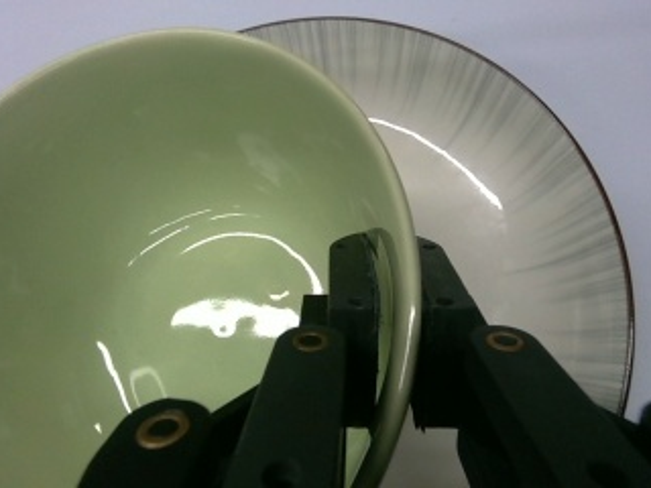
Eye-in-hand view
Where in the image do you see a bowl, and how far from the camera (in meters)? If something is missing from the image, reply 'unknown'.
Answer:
[159, 253], 0.142 m
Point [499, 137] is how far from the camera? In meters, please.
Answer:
The camera is 0.127 m from point [499, 137].
